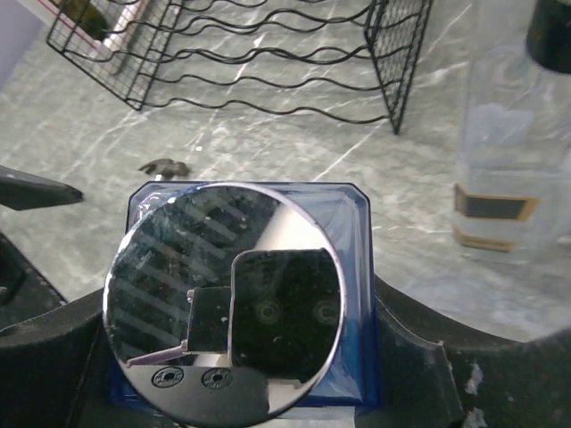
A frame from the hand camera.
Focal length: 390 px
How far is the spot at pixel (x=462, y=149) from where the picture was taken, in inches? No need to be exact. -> 7 inches
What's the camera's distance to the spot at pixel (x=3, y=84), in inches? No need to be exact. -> 28 inches
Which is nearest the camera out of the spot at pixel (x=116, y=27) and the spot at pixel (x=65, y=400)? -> the spot at pixel (x=65, y=400)
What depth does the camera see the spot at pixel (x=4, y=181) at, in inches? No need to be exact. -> 8 inches
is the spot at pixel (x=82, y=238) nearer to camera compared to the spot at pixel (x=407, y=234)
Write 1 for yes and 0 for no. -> 0
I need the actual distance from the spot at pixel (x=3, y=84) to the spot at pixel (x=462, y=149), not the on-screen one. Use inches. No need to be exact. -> 34 inches
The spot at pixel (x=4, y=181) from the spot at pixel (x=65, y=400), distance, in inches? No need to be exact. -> 8 inches
